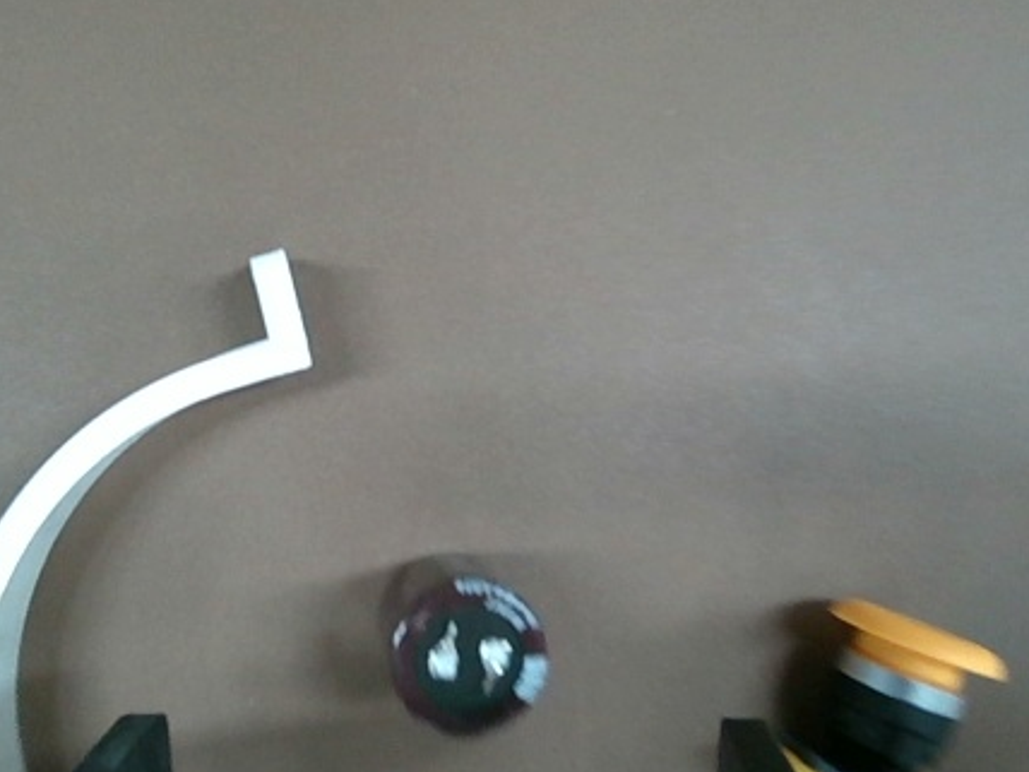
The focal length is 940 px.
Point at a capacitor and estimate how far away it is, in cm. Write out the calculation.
Position in the image: (465, 650)
Edges: (390, 655), (544, 630)
Apparent size = sqrt((544 - 390)^2 + (655 - 630)^2) = 156 px
Real size ≈ 2.9 cm
Distance = focal length * real size / apparent size = 940 * 2.9 / 156 = 17.5 cm
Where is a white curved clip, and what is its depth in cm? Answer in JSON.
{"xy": [42, 530], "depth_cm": 18.4}
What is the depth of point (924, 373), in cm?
24.4
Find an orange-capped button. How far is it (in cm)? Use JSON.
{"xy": [897, 701], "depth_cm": 21.5}
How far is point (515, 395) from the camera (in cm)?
22.4
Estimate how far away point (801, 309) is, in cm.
23.8
